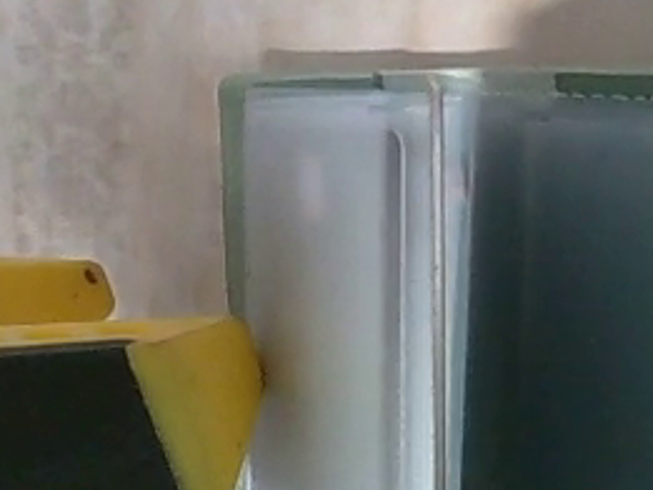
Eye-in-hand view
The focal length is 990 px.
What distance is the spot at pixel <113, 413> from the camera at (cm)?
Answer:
Depth: 15.1 centimeters.
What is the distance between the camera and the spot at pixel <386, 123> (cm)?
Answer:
The camera is 14.4 centimeters from the spot at pixel <386, 123>.
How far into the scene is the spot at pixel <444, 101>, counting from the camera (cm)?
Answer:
Somewhere near 12.3 centimeters.
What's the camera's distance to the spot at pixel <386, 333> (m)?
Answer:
Roughly 0.149 meters.
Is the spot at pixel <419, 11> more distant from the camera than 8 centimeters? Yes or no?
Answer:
yes
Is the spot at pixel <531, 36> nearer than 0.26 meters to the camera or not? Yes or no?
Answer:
yes
